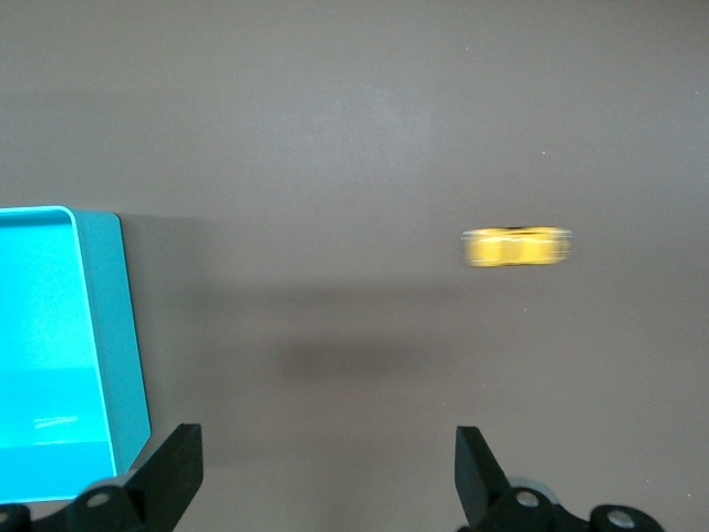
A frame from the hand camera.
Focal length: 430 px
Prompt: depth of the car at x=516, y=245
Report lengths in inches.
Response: 21.1

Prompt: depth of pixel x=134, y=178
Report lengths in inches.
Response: 20.2

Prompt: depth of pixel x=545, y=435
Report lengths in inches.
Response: 22.9

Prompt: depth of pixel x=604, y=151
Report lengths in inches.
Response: 20.3

